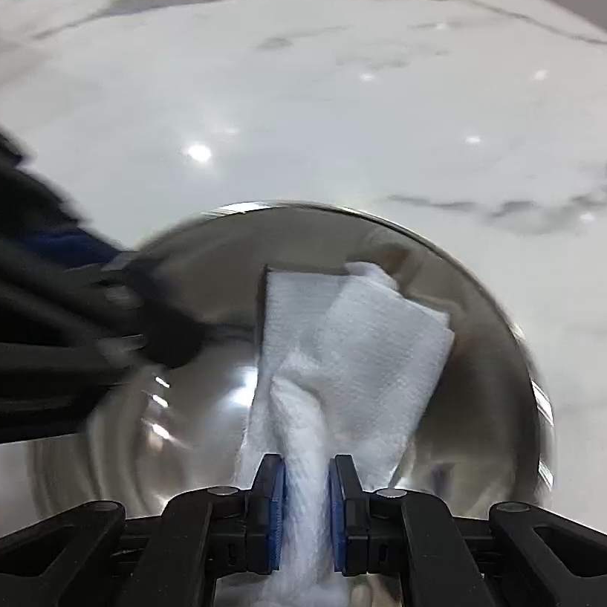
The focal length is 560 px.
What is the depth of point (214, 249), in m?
0.149
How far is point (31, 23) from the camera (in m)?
0.339
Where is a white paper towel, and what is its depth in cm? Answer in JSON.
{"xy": [351, 362], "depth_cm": 14.5}
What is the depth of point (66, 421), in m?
0.092
